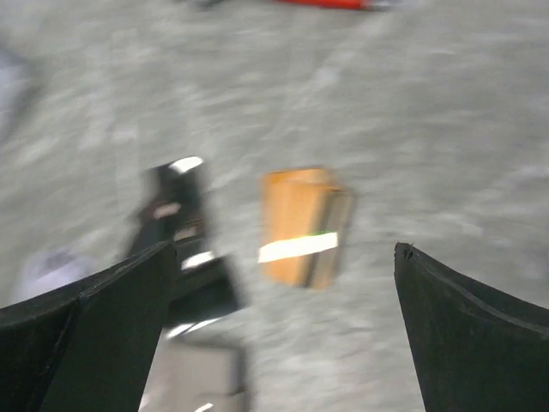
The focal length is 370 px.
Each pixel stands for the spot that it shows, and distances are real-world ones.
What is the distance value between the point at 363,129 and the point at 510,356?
0.285m

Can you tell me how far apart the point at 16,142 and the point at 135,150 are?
7.51 inches

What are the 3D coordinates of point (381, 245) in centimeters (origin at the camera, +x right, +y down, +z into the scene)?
(9.2, 3.4, 31.7)

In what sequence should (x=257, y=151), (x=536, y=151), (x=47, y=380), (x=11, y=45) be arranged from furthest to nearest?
(x=11, y=45), (x=257, y=151), (x=536, y=151), (x=47, y=380)

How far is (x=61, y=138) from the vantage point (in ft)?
1.529

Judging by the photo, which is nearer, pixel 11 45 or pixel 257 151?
pixel 257 151

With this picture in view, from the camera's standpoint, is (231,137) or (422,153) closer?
(422,153)

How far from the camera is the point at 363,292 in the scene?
1.048 ft

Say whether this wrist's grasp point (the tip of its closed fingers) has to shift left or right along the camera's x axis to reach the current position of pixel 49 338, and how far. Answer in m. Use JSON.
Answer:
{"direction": "left", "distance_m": 0.049}

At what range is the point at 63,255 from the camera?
44.8 cm

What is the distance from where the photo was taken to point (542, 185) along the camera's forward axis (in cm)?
27.5

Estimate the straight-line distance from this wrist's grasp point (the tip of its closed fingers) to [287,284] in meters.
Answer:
0.203

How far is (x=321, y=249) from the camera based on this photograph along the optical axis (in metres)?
0.324

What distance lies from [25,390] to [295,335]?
0.287 metres

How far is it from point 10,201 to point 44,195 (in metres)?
0.058

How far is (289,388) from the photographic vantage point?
0.336m

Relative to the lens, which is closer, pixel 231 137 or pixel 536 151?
pixel 536 151

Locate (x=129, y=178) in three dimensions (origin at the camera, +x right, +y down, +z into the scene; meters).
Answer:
(-0.160, -0.031, 0.423)

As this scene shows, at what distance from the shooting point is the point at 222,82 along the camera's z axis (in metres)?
0.389

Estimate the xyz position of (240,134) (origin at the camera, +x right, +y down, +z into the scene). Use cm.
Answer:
(-3.3, -7.2, 37.6)

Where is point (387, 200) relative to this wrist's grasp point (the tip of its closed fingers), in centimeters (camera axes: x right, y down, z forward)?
(9.5, -2.3, 16.9)

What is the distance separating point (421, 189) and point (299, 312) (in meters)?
0.153

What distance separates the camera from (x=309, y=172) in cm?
33.4

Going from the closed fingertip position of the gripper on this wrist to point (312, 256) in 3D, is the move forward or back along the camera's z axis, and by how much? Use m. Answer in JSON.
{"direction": "forward", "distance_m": 0.175}

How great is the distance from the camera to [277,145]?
36.1 centimetres

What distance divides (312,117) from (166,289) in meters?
0.248

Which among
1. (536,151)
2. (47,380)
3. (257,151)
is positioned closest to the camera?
(47,380)
